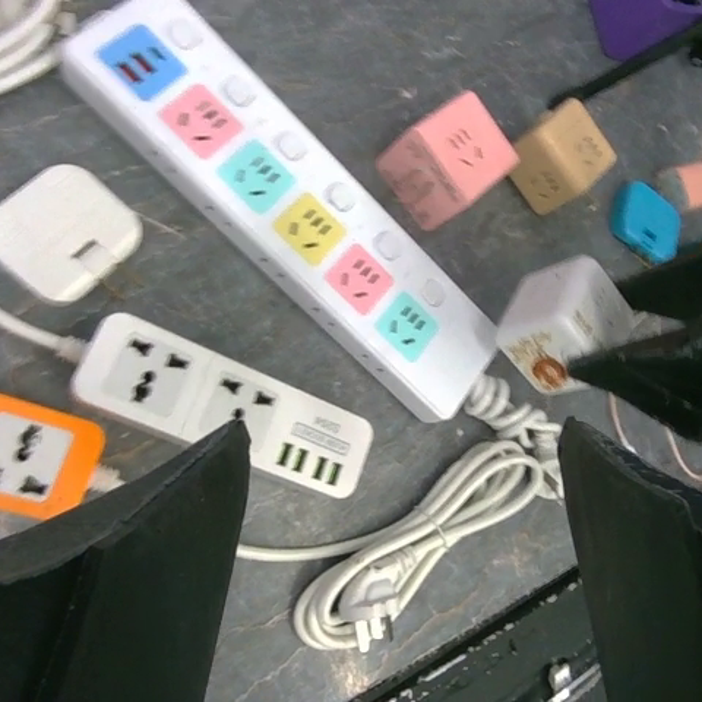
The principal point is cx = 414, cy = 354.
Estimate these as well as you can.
Query: Describe the strip's position with the gripper's fingertips as the reference point: three values x, y, z in centimetres, camera axes x right, y down, z forward.
Result: (-8.3, -11.2, 21.5)
